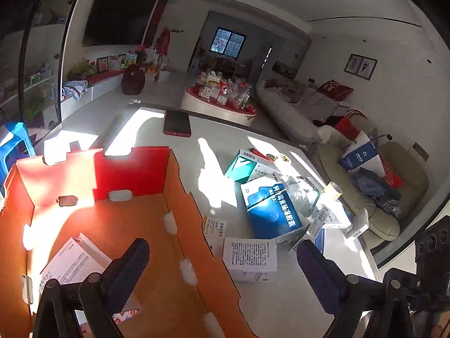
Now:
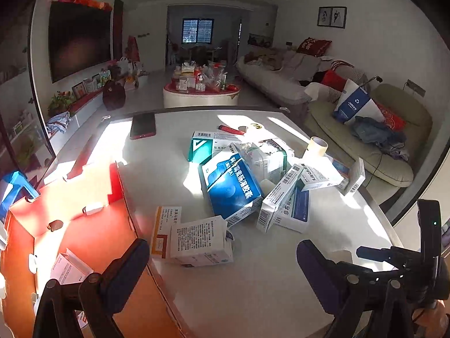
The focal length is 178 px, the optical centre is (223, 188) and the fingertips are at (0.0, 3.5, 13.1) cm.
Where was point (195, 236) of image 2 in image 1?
[251, 254]
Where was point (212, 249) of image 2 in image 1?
[266, 269]
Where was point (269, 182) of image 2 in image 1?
[302, 216]
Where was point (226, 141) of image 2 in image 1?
[268, 168]
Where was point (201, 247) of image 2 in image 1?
[256, 265]
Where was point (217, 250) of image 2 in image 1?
[270, 271]
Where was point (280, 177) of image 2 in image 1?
[309, 213]
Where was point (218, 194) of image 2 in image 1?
[260, 217]
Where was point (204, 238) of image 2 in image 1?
[259, 257]
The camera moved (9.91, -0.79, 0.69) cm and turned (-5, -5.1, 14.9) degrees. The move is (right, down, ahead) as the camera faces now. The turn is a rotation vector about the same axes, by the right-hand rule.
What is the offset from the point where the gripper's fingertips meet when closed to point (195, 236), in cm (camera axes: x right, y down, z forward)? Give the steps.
Same point in image 1: (251, 254)
Lens distortion: small
Without the rotation = (251, 254) rotated by (5, 5.1, -14.9) degrees = (281, 227)
Shift in x = 281 − 195 = 86 px
Pixels from centre = 281 − 223 = 58 px
Depth = (focal length × move right − pixels from centre × move ahead) / shift = (178 × 9.91 − 58 × 0.69) / 86 = (1763.98 − 40.02) / 86 = 1723.96 / 86 = 20.0 cm
Right of the camera ≈ -3.2 cm
Down from the camera ≈ 5.7 cm
Offset = (right, down, depth) − fingertips = (-3.2, 5.7, 20.0) − (0.0, 3.5, 13.1) = (-3.2, 2.2, 6.9) cm
Would the fingertips close on that exact spot? no
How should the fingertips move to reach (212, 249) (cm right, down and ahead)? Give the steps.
Same point in image 1: (266, 269)
Lens distortion: too large to triangulate
Depth ≈ 18.2 cm
Right of the camera ≈ -1.1 cm
Down from the camera ≈ 6.6 cm
Offset = (right, down, depth) − fingertips = (-1.1, 6.6, 18.2) − (0.0, 3.5, 13.1) = (-1.1, 3.1, 5.1) cm
Would the fingertips close on that exact spot? no
